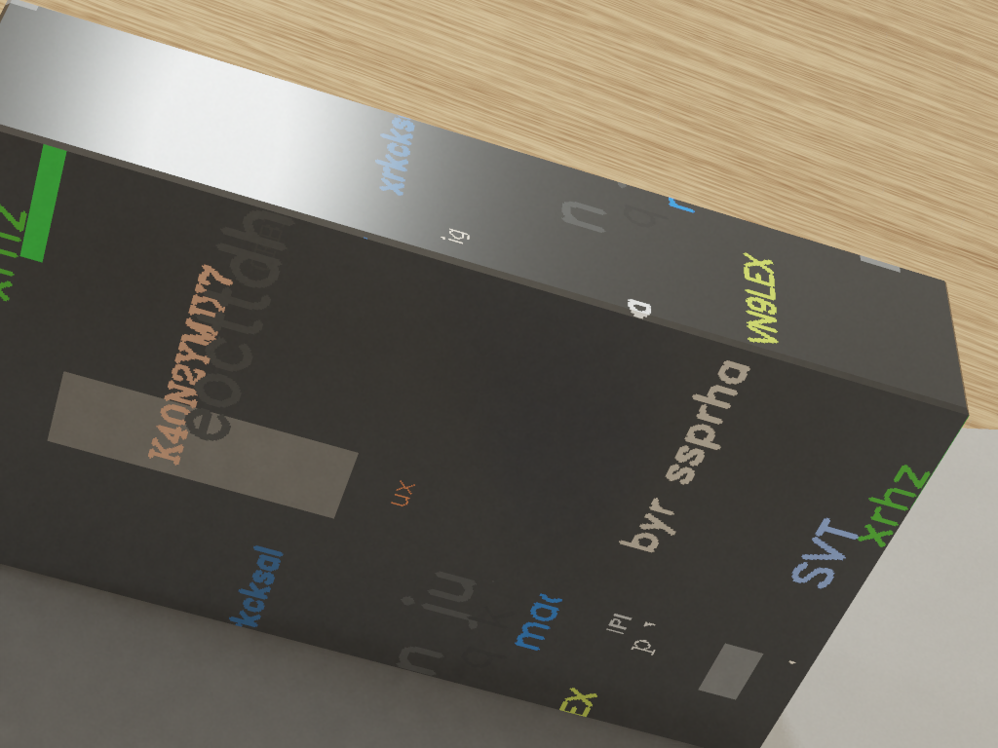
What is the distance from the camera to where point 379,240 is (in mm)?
335

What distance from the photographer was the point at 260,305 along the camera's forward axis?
345 mm

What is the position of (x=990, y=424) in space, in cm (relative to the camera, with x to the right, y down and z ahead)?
(44.2, 4.5, 184.8)

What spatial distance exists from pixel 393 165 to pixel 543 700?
11.6cm

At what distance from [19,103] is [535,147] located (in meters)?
1.63

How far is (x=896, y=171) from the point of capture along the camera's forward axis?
6.982 ft

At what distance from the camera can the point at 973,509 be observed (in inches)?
19.49

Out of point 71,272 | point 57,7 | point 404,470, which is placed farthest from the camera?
point 57,7

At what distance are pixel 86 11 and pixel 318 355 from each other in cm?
160.9

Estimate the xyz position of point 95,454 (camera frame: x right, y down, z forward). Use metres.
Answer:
(-0.072, 0.014, 0.369)

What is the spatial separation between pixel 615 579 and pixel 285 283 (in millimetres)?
87

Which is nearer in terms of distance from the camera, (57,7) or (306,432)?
(306,432)

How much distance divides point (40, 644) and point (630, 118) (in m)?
1.71

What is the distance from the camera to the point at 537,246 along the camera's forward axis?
13.63 inches

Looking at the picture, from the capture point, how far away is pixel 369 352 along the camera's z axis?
0.35 m

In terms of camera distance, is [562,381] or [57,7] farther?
[57,7]

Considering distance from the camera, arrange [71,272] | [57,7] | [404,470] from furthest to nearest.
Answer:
[57,7], [404,470], [71,272]

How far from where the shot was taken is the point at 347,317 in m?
0.34

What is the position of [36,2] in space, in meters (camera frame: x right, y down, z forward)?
(-0.421, -0.339, 1.872)

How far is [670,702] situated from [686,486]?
5.8 centimetres

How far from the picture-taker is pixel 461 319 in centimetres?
34.4

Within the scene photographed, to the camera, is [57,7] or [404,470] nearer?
[404,470]

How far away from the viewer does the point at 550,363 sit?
0.35 meters
